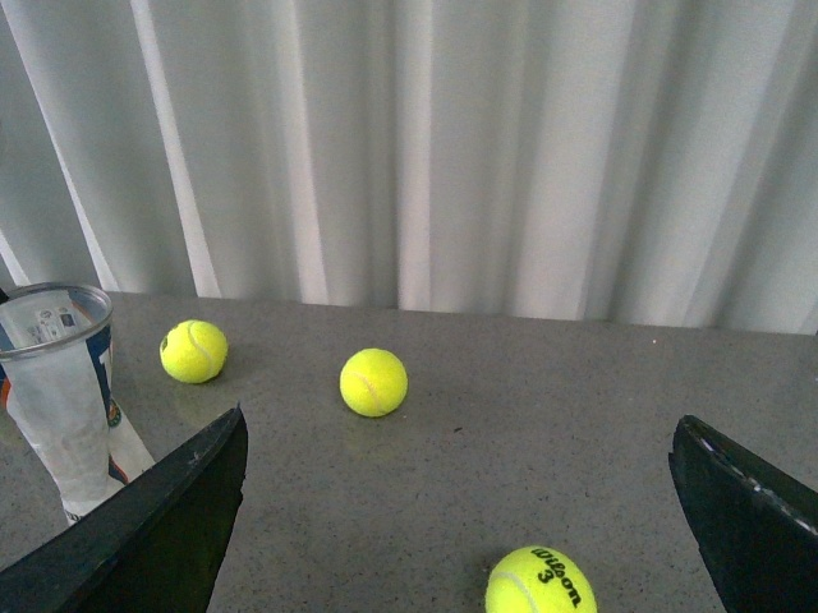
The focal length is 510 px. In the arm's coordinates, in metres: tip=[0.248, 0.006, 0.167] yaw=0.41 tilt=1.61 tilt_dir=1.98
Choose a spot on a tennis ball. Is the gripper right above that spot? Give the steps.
Tennis ball: pixel (373, 376)
Where the gripper would land: below the image
Error right in the image ≈ -0.050 m
Error up in the image ≈ 0.334 m
Image right, in the arm's axes = (cos(yaw), sin(yaw)) = (cos(0.41), sin(0.41)) = (0.917, 0.399)
Image up, in the arm's axes = (-sin(yaw), cos(yaw)) = (-0.399, 0.917)
Move = error right × image right + error up × image up = -0.050 × (0.917, 0.399) + 0.334 × (-0.399, 0.917) = (-0.179, 0.286) m
Goal = tip + move = (0.248, 0.006) + (-0.179, 0.286) = (0.069, 0.292) m
Length of the move = √((-0.179)² + 0.286²) = 0.337 m
Lined up (within 0.02 m)? 0.337 ≥ 0.02, so no
